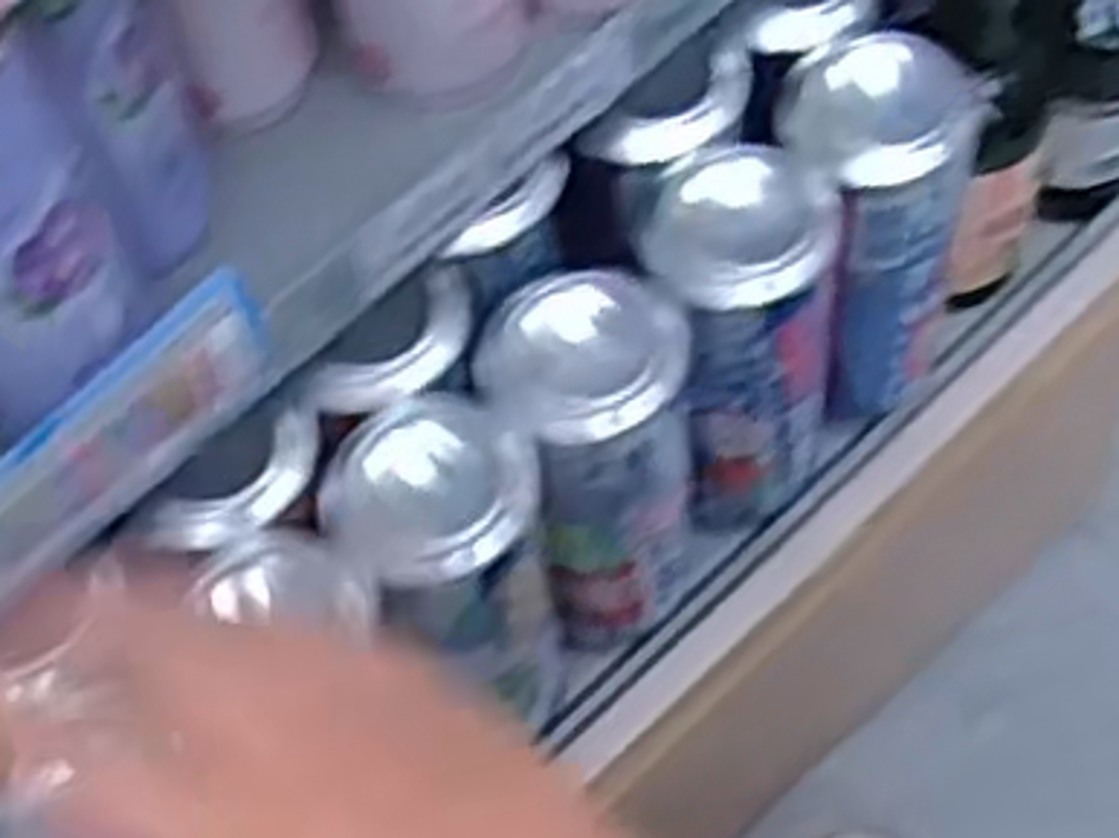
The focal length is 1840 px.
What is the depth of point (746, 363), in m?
0.63
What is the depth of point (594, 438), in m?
0.60
